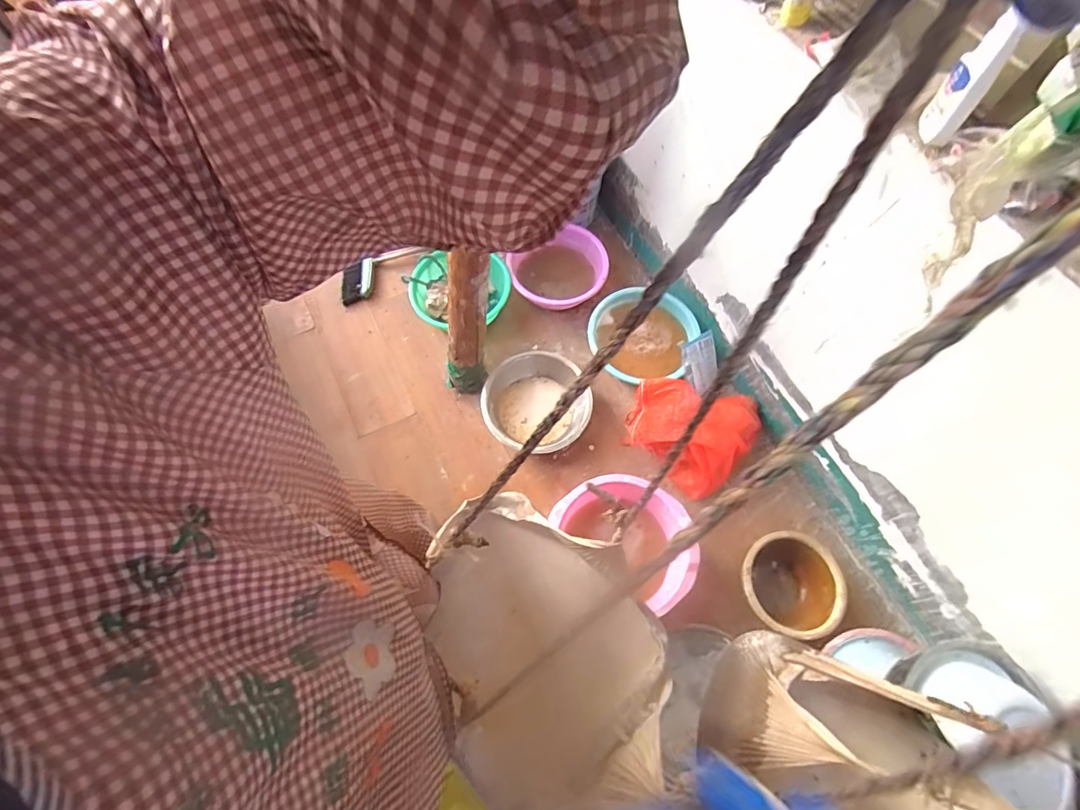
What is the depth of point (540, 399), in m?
1.482
